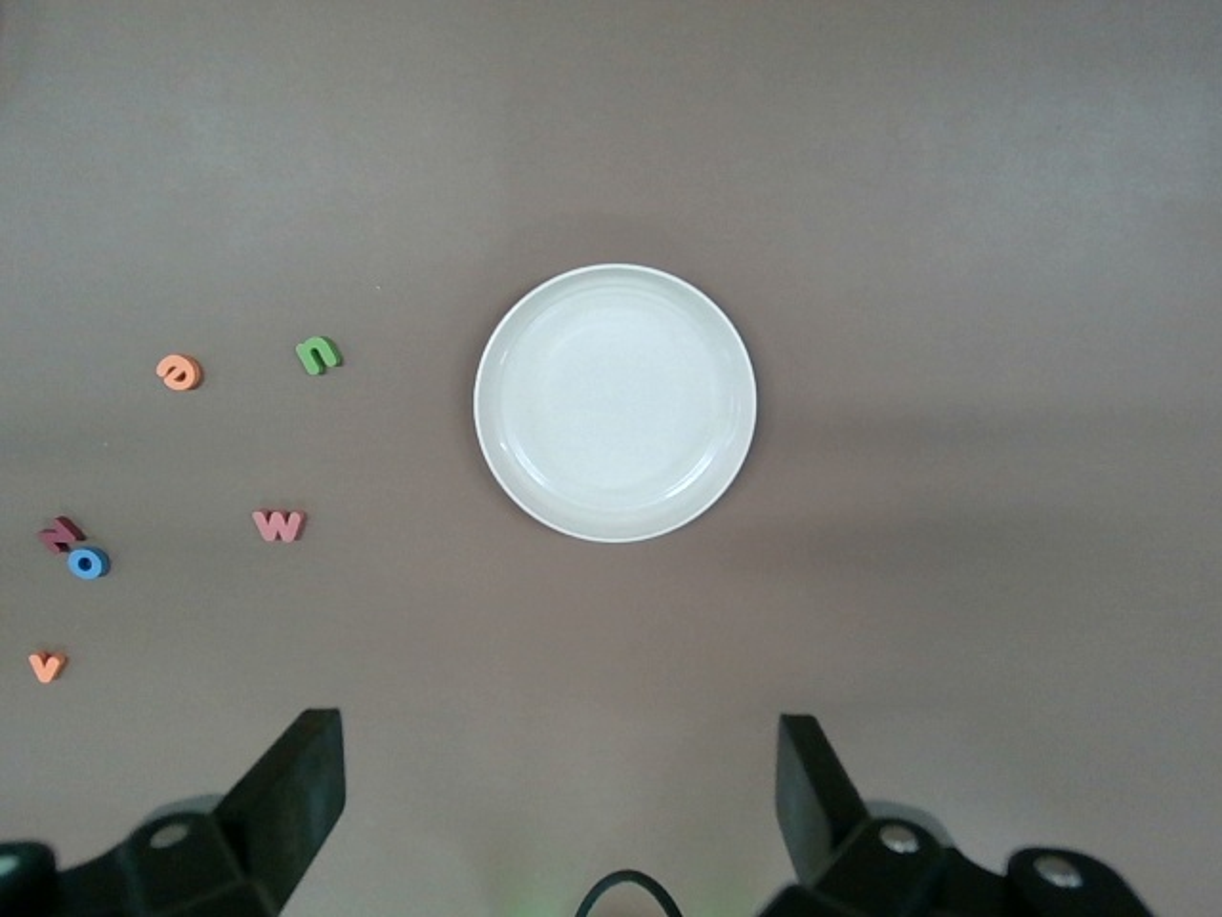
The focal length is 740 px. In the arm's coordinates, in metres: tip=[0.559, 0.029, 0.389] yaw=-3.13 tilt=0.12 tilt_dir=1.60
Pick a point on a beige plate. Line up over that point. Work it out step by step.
Beige plate: pixel (617, 400)
Going straight down, the gripper lands at: (594, 421)
Error right in the picture ≈ 0.017 m
Error up in the picture ≈ 0.016 m
Picture right, in the arm's axes = (cos(yaw), sin(yaw)) = (cos(-3.13), sin(-3.13)) = (-1.000, -0.012)
Picture up, in the arm's axes = (-sin(yaw), cos(yaw)) = (0.012, -1.000)
Move = error right * picture right + error up * picture up = 0.017 * (-1.000, -0.012) + 0.016 * (0.012, -1.000) = (-0.017, -0.016) m
New position = tip + move = (0.559, 0.029) + (-0.017, -0.016) = (0.542, 0.013) m
Distance to move = sqrt((-0.017)^2 + (-0.016)^2) = 0.023 m
Lined up before moving (within 0.02 m)? 0.023 >= 0.02, so no
